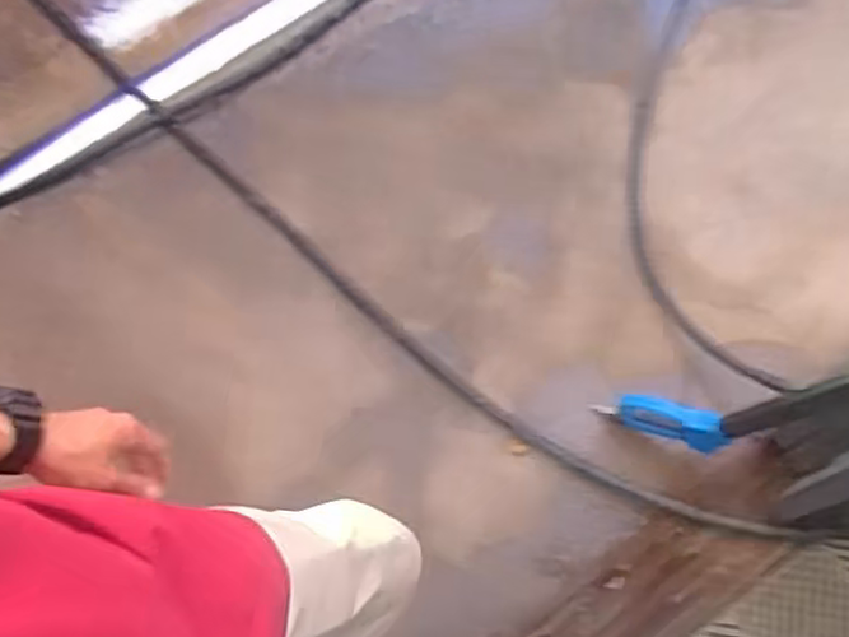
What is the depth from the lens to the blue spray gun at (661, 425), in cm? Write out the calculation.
Opposite edges: (596, 405), (723, 448)
True size across the line of sight ≈ 21.2 cm
Size in the image = √((723 − 596)² + (448 − 405)²) = 134 px
Focal length ≈ 900 px
Distance from the camera = focal length × true size / size in the image = 900 × 21.2 / 134 = 142.4 cm
